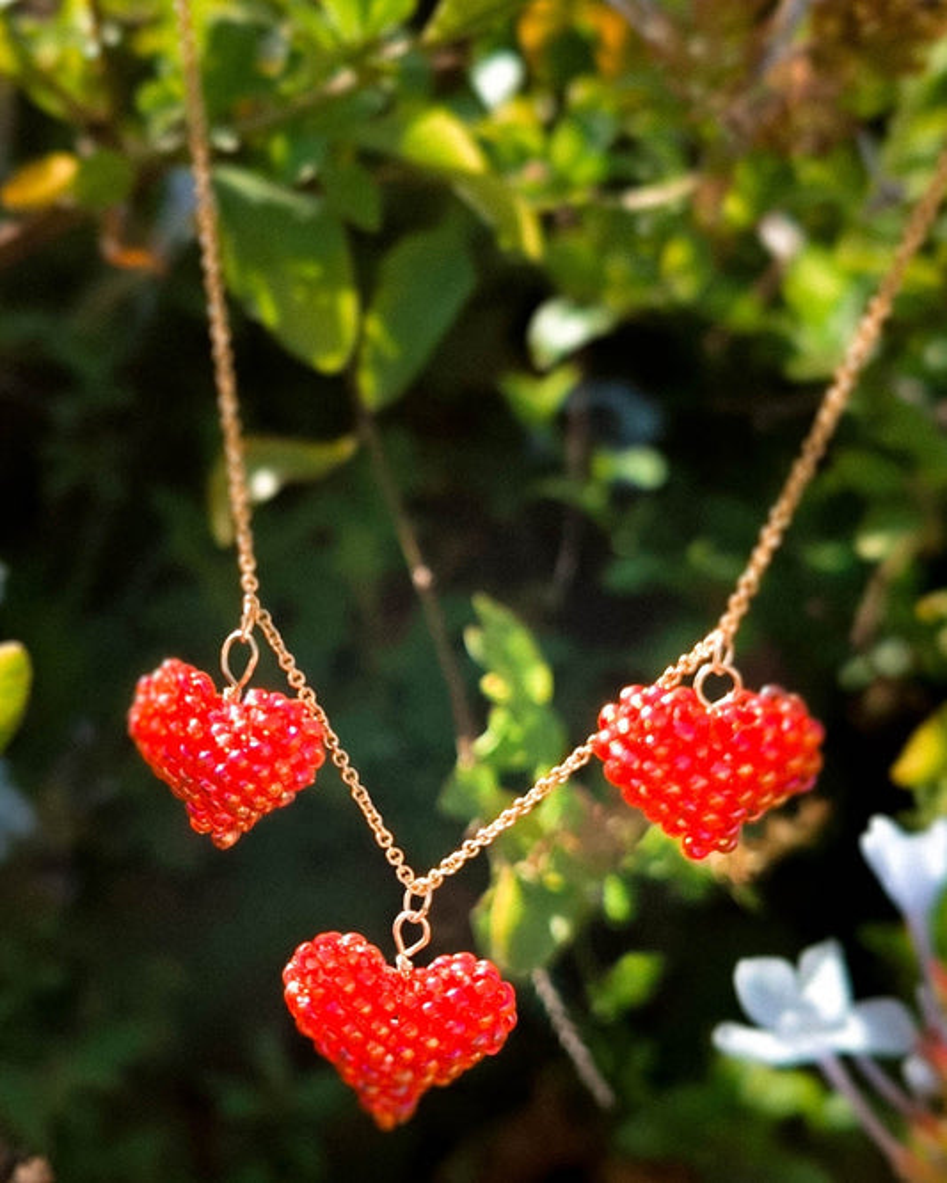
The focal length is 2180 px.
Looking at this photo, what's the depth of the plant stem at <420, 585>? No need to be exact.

23 centimeters

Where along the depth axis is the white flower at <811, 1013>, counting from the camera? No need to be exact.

22 centimeters

